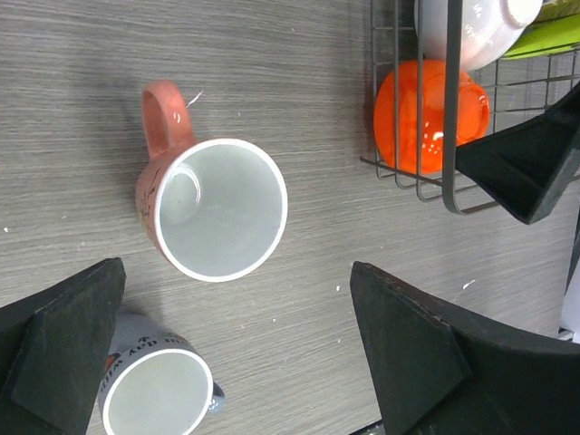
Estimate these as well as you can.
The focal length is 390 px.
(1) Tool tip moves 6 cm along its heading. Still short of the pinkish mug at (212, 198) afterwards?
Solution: yes
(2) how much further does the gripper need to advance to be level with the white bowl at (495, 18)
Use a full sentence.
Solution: Looking down the gripper's axis, the fingertips are behind the white bowl at (495, 18) by 25.6 cm.
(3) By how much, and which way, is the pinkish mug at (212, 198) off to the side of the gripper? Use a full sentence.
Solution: The left/right gap between the gripper fingers and the pinkish mug at (212, 198) measures 2.0 cm to the left.
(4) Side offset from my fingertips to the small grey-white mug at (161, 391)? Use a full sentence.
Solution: The horizontal offset in the image from the tool tip to the small grey-white mug at (161, 391) is 4.9 cm to the left.
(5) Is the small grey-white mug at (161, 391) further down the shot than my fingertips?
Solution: Yes.
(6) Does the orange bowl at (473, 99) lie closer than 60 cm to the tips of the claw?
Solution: yes
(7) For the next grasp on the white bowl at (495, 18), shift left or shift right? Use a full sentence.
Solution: Relative to the gripper, the white bowl at (495, 18) is on the right.
